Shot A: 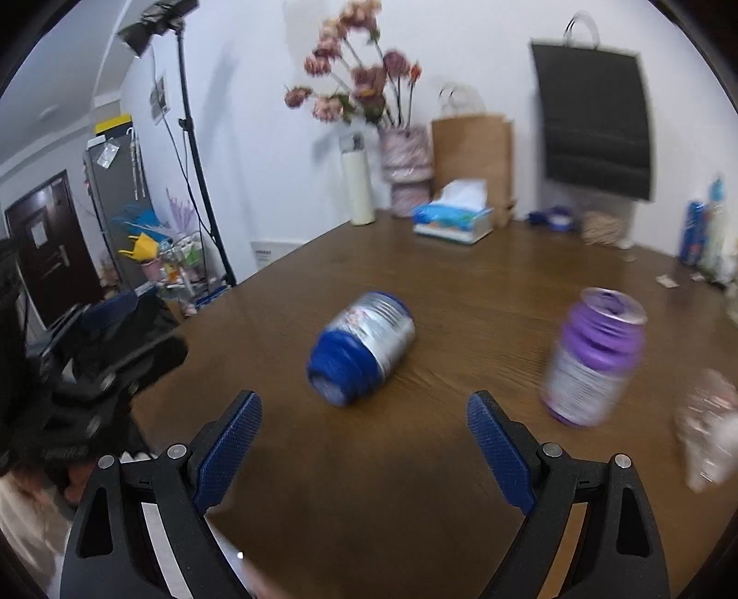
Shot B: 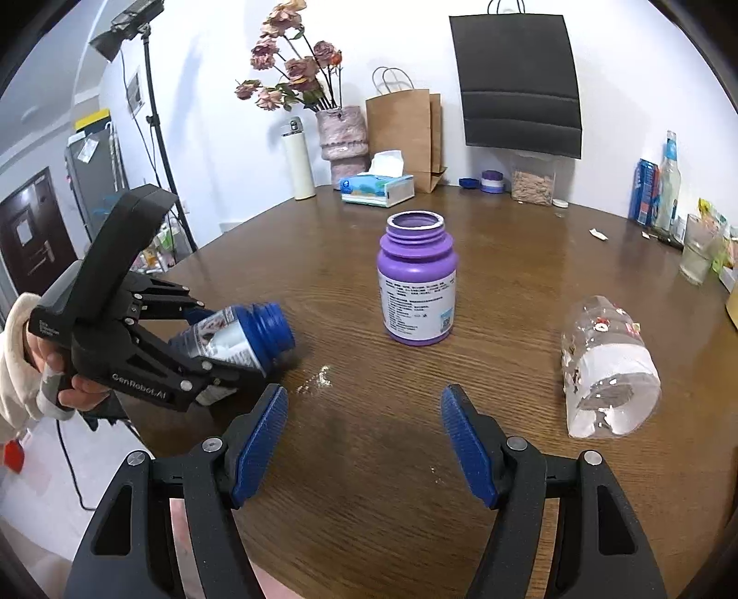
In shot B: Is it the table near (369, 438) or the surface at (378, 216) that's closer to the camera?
The table near (369, 438) sits closer.
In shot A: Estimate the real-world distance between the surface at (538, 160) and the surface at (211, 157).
1424 millimeters or so.
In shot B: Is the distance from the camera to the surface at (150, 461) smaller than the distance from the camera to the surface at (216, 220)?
Yes
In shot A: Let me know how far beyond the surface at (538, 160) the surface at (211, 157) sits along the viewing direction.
By about 637 millimeters.
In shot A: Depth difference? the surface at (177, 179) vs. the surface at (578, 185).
About 1080 millimeters.
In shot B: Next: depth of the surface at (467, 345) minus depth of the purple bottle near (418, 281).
Estimated 32 millimeters.
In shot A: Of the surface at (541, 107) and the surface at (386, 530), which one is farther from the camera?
The surface at (541, 107) is further.
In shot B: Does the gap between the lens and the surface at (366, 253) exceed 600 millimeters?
No
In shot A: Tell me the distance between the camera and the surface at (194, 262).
Estimated at 1494 millimeters.
